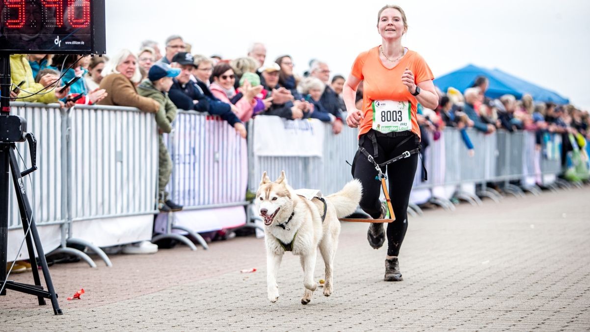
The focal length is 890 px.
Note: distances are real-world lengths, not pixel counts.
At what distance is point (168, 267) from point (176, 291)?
179 cm

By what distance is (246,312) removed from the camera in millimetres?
6375

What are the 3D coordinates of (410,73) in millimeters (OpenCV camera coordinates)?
(939, -747, 7223)

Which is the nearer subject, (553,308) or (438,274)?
(553,308)

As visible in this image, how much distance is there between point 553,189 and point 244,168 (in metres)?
15.9

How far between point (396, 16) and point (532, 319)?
292 cm

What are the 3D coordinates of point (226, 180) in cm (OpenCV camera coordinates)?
(-93, 20, 1206)

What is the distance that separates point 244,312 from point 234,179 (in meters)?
5.94

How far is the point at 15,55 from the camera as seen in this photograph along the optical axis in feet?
27.6

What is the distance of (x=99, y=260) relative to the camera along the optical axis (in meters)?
9.91

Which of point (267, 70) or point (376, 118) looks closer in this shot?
point (376, 118)

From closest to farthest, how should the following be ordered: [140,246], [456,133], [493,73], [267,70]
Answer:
[140,246] → [267,70] → [456,133] → [493,73]

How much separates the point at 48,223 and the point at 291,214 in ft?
11.4

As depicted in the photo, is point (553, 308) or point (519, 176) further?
point (519, 176)

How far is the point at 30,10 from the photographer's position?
21.5 ft

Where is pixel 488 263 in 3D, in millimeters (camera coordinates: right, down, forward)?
(2017, 1013, 9297)

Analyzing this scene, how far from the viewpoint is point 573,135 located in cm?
2833

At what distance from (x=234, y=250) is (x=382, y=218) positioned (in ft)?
11.5

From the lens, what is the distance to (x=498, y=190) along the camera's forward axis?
22.5 metres

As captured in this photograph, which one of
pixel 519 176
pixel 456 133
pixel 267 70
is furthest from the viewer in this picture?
pixel 519 176

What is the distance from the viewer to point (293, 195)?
6.71 meters

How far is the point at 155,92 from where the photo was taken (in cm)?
1078

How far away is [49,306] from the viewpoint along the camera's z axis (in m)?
6.77
